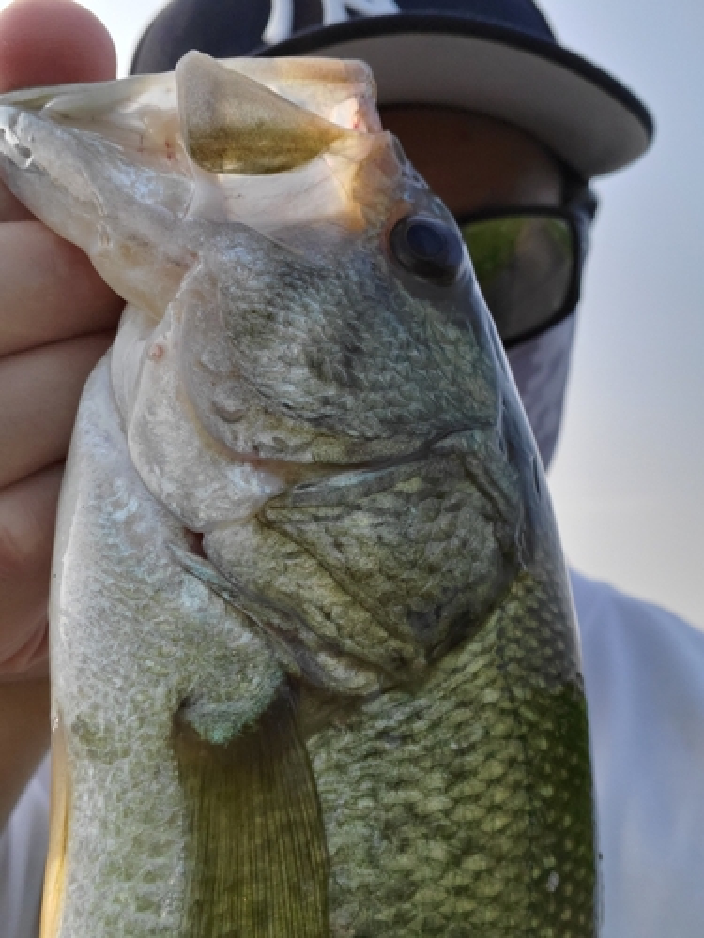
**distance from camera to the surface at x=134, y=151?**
The depth of the surface at x=134, y=151 is 20.2 centimeters.

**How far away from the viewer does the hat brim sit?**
The z-distance from the camera to the hat brim is 39.3 centimeters.

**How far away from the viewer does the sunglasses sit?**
The sunglasses has a depth from the camera of 40.7 centimeters.

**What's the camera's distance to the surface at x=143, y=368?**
The surface at x=143, y=368 has a depth from the camera of 19.8 centimeters.

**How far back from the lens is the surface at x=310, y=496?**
From the lens, the surface at x=310, y=496 is about 19.8 centimeters away.

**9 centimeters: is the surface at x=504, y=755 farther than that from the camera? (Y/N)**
Y

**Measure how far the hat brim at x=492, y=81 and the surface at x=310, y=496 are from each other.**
The hat brim at x=492, y=81 and the surface at x=310, y=496 are 24.2 centimeters apart.

